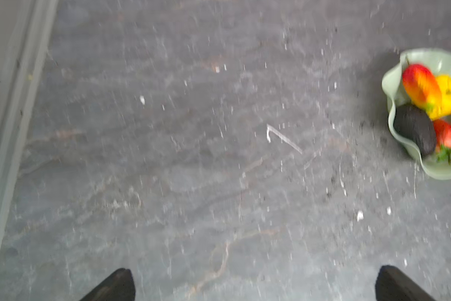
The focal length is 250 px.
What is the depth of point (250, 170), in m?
0.384
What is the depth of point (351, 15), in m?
0.519
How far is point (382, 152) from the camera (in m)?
0.431
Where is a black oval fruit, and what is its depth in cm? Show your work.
Pixel: (412, 122)
Opposite edges: (407, 138), (428, 115)
Size in pixels = sqrt((428 - 407)**2 + (138 - 115)**2) = 31 px
True size ~ 4.8 cm
Distance from the camera = focal length * true size / size in pixels = 250 * 4.8 / 31 = 38.7 cm
